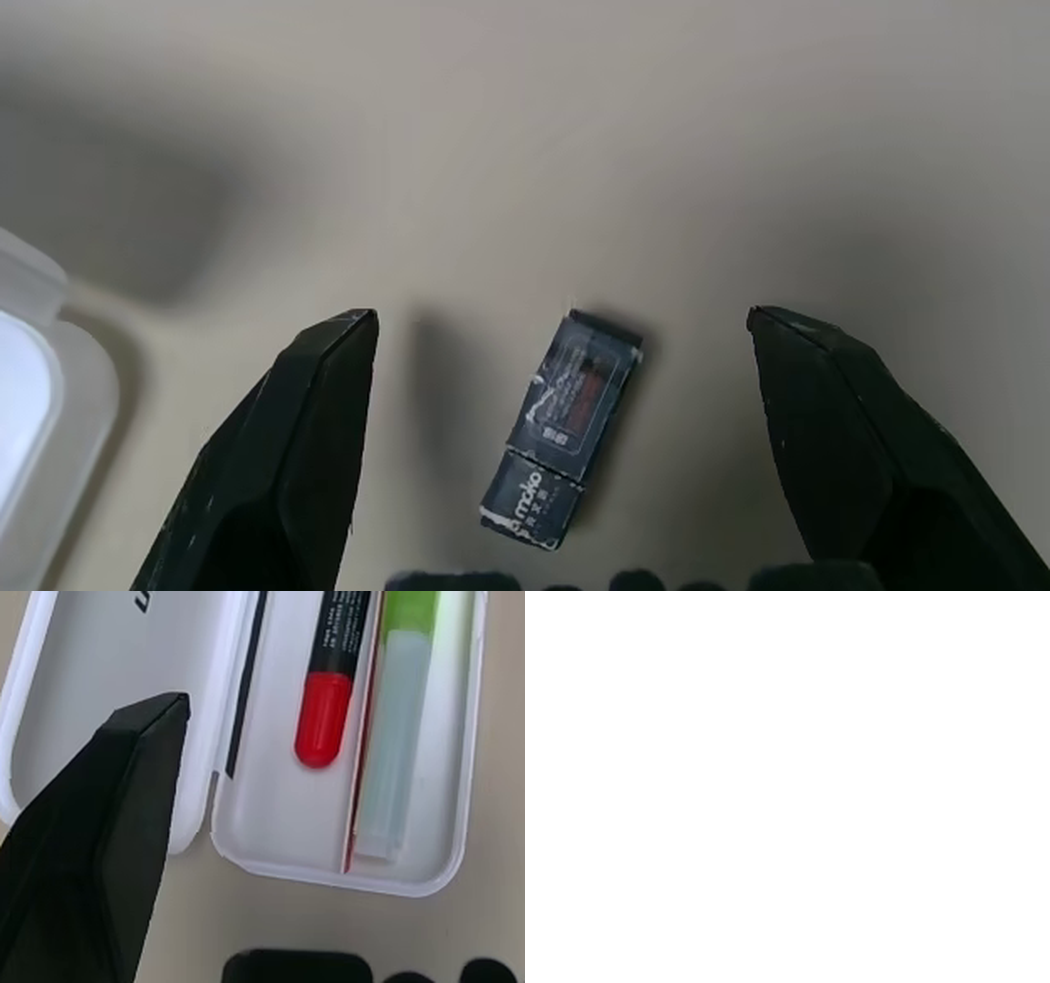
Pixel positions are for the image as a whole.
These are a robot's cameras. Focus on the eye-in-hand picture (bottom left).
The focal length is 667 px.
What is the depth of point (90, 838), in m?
0.082
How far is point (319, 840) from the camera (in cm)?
23.3
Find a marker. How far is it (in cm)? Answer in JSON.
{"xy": [341, 615], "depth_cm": 24.6}
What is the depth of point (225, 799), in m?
0.238
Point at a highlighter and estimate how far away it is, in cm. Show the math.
Location: (405, 700)
Endpoints: (373, 700), (422, 707)
Span in the image = √((422 - 373)² + (707 - 700)²) = 49 px
Physical span ≈ 1.8 cm
Depth = focal length · physical span / span in the image = 667 · 1.8 / 49 = 24.5 cm
